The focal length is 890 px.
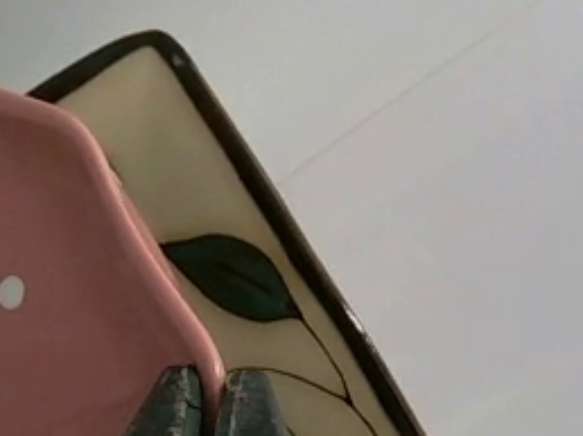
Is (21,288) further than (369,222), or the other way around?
(369,222)

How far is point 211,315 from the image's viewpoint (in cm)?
23.5

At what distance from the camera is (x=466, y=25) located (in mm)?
647

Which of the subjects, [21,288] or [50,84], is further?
[50,84]

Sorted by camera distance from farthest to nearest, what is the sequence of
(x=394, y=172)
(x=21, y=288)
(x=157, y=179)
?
(x=394, y=172)
(x=157, y=179)
(x=21, y=288)

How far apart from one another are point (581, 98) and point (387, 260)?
192mm

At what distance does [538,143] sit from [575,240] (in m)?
0.079

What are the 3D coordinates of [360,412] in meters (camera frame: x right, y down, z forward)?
(0.018, 0.050, 0.226)

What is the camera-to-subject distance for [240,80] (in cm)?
48.4

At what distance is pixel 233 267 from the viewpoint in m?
0.233

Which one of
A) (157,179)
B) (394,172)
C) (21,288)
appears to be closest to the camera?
(21,288)

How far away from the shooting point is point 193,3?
36.7 centimetres

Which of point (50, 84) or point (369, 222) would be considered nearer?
point (50, 84)

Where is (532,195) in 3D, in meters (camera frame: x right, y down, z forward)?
(0.184, -0.016, 0.690)

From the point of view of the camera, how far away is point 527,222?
0.693 m

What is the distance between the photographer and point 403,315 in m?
0.724

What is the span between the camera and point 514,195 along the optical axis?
0.694m

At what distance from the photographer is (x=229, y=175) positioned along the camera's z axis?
23.4cm

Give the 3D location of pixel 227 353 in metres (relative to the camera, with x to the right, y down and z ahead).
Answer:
(-0.017, 0.036, 0.234)

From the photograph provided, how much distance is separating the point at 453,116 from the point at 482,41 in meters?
0.060

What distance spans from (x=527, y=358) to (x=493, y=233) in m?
0.101

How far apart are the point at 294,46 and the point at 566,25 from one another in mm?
281

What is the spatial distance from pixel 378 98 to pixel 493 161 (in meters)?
0.102
